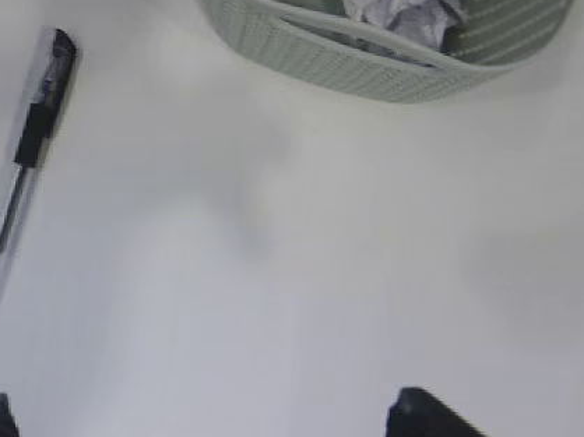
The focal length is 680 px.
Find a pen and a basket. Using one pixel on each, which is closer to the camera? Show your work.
Pen: pixel (16, 182), depth ≈ 32.7 cm
Basket: pixel (313, 41), depth ≈ 26.8 cm
Comparison: 26.8 < 32.7
Closer: basket
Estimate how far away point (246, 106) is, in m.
0.343
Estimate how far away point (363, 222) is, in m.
0.345
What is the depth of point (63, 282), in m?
0.330
